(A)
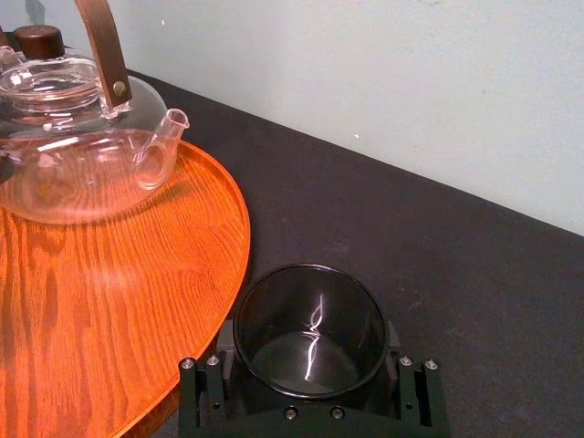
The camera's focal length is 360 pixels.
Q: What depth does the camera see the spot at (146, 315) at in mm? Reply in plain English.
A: Approximately 218 mm.
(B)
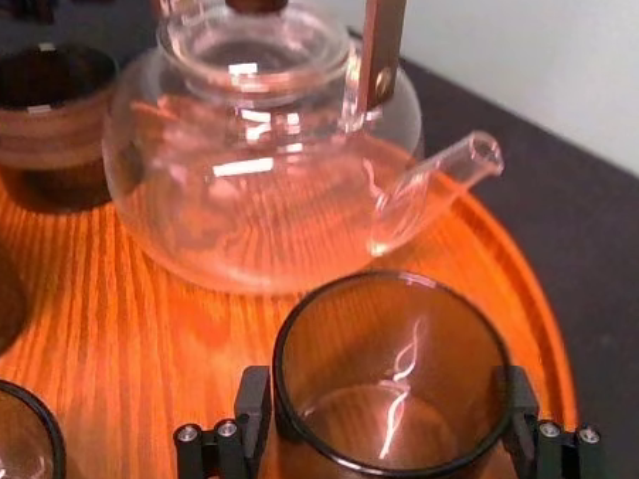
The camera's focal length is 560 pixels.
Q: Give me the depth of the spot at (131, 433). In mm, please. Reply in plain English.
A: I'd estimate 206 mm.
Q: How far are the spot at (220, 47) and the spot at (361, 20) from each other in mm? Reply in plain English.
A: Close to 295 mm.
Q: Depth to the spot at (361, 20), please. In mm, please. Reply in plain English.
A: I'd estimate 484 mm.
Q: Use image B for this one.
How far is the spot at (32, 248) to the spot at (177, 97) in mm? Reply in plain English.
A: Straight line: 109 mm.
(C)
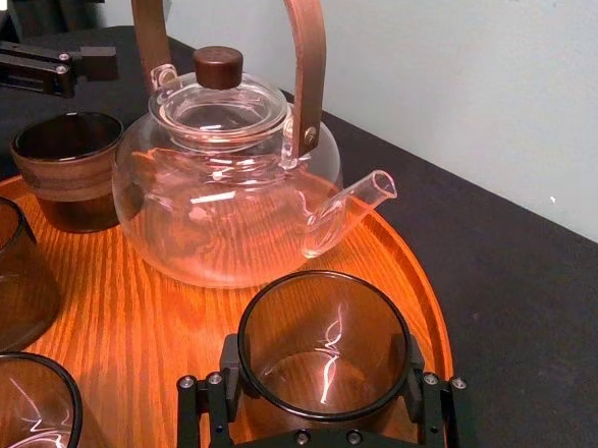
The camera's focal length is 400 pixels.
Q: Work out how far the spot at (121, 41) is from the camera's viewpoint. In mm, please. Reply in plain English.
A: Its depth is about 640 mm.
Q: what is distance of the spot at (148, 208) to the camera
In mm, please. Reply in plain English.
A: Approximately 230 mm.
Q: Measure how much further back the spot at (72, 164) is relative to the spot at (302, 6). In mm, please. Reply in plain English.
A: 81 mm behind.
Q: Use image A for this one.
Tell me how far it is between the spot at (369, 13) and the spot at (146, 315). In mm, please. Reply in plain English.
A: It comes to 297 mm.
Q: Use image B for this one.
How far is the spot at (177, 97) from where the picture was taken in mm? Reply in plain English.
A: Close to 227 mm.
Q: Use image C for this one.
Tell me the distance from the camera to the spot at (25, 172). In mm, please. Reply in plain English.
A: That's 254 mm.
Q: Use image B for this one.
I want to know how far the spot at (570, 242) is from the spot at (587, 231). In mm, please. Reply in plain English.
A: approx 16 mm
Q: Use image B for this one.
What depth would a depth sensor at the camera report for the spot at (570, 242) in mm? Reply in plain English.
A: Roughly 285 mm.
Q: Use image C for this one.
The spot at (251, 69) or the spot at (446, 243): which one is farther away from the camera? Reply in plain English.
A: The spot at (251, 69) is deeper.
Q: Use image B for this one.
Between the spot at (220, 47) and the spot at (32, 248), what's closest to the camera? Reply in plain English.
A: The spot at (220, 47) is in front.
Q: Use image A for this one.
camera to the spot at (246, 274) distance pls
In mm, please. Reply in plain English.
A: Estimated at 241 mm.
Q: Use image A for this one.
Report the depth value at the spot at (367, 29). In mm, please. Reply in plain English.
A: About 316 mm.
